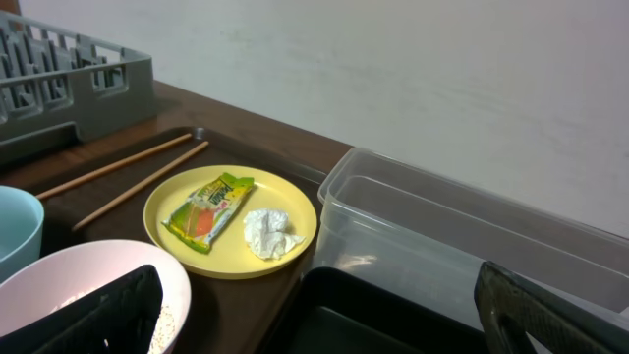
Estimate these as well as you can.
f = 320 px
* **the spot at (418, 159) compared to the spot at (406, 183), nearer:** The spot at (406, 183)
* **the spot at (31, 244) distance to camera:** 23.6 centimetres
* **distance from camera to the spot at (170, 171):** 42.4 centimetres
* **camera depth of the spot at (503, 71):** 49.7 centimetres
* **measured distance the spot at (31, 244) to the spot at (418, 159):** 55.5 centimetres
